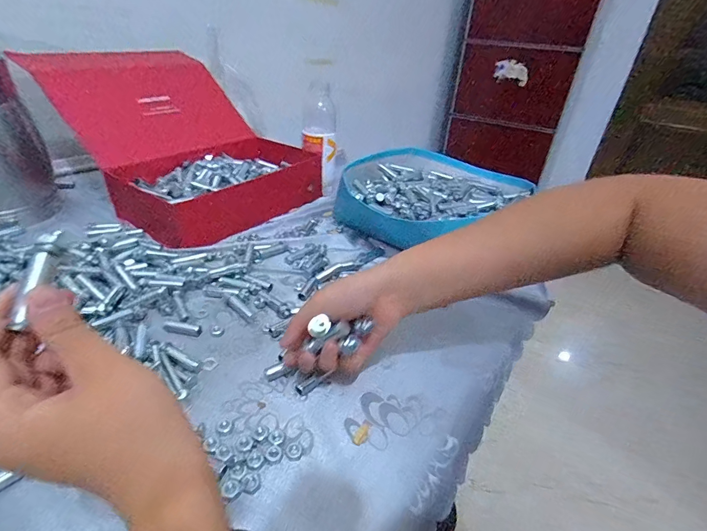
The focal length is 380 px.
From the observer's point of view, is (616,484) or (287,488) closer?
(287,488)

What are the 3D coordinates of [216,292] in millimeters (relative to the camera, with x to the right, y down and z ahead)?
(-166, 34, 454)

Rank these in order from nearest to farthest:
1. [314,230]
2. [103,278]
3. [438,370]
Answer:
[438,370] → [103,278] → [314,230]

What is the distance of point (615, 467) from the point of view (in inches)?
43.50

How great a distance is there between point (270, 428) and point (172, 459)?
14.2 cm

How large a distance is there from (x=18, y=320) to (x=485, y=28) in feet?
7.114

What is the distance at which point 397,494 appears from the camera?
27.1 centimetres

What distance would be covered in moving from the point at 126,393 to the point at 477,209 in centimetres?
48.1

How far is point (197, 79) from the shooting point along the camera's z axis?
0.741 m

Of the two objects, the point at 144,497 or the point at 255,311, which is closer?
the point at 144,497

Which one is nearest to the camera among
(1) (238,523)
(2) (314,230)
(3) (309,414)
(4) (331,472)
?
(1) (238,523)

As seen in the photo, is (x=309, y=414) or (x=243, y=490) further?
(x=309, y=414)

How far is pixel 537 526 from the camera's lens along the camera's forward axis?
3.123ft

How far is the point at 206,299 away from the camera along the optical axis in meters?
0.446

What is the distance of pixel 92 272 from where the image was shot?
428 mm

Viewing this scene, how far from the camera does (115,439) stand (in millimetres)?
168

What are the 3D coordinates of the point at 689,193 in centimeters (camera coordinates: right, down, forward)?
(24.9, -5.3, 28.3)

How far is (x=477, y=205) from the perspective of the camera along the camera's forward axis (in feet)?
1.789

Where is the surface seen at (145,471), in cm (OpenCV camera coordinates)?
(-9.5, 9.4, 16.7)

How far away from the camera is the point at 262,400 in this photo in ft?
1.096

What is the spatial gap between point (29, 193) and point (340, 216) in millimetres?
468

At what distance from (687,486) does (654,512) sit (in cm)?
17.2

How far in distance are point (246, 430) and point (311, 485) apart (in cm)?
7.2
